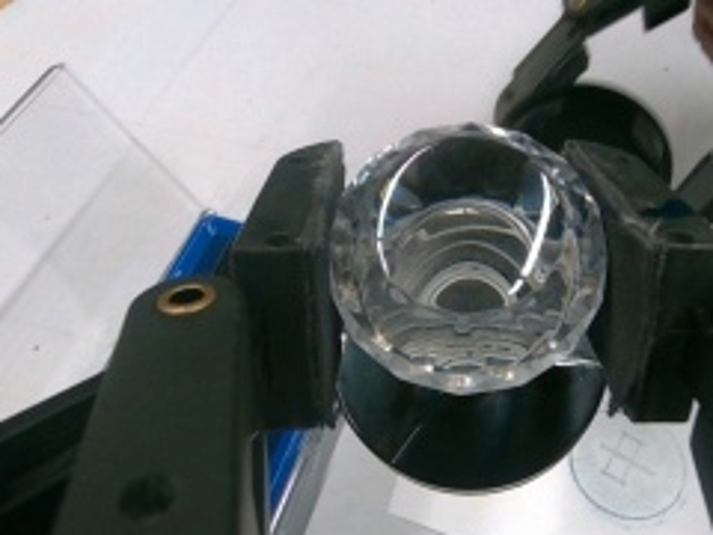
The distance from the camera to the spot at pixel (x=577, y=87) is 0.189 meters.
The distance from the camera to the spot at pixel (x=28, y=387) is 0.274 meters.
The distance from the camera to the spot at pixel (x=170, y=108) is 0.357 meters.
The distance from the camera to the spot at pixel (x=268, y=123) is 0.339 meters.
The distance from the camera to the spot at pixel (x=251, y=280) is 0.082 meters.
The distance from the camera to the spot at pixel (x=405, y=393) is 0.106 meters.
